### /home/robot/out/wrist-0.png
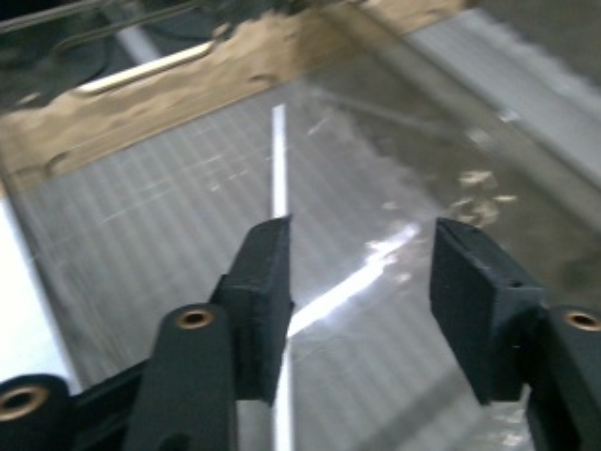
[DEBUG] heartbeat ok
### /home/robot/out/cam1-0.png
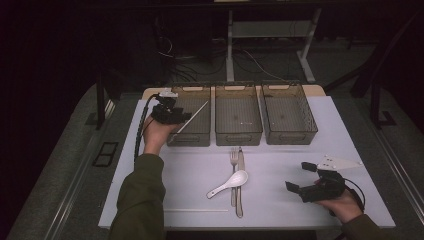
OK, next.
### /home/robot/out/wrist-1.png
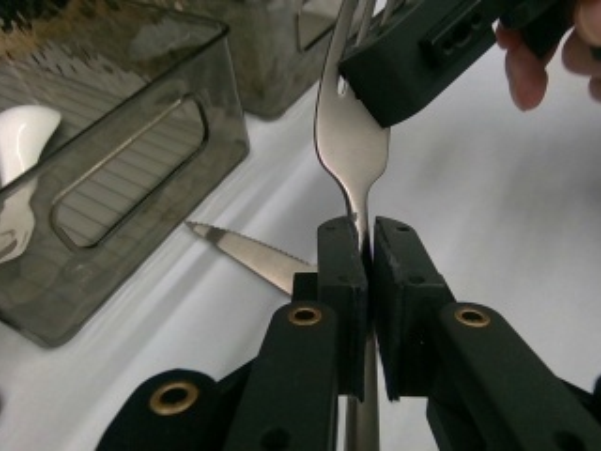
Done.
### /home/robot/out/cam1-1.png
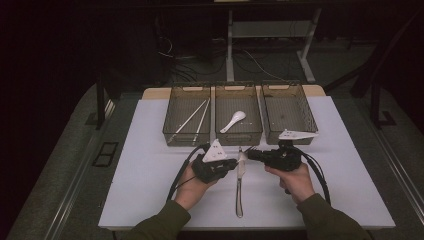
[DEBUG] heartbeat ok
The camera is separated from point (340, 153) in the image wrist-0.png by 10 inches.
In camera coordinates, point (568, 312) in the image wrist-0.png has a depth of 3 inches.
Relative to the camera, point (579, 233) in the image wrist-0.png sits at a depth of 5 inches.
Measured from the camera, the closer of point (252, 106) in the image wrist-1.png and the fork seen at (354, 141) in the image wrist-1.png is the fork seen at (354, 141) in the image wrist-1.png.
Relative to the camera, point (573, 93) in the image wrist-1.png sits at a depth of 11 inches.
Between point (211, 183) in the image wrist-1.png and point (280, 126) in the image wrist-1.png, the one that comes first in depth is point (211, 183) in the image wrist-1.png.
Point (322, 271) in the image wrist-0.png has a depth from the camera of 8 inches.
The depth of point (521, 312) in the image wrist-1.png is 7 inches.
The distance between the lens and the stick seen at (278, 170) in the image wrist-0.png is 9 inches.
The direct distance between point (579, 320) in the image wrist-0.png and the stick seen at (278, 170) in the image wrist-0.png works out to 7 inches.
